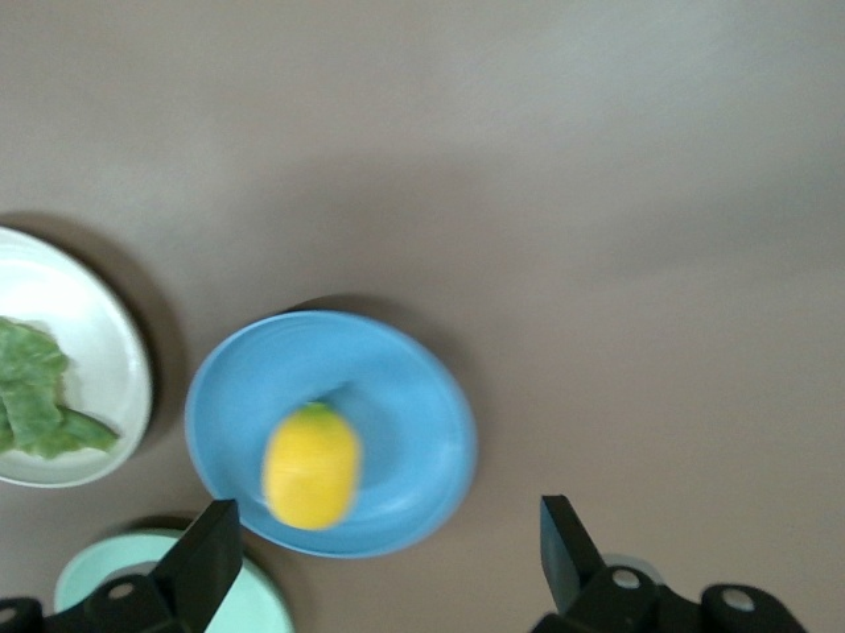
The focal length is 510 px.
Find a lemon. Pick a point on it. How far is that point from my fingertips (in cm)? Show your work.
Where the fingertips would meet: pixel (392, 504), depth ≈ 16.4 cm
Lemon: pixel (313, 464), depth ≈ 31.5 cm
Ahead = object depth - fingertip depth = 31.5 - 16.4 = 15.1 cm
Right of the fingertips ≈ -5.8 cm
Down from the fingertips ≈ 3.1 cm
Straight-line distance = sqrt(ahead^2 + right^2 + down^2) = sqrt(15.1^2 + (-5.8)^2 + 3.1^2) = 16.5 cm
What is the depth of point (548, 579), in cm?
14.2
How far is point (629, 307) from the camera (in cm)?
33.5
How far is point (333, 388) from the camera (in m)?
0.361
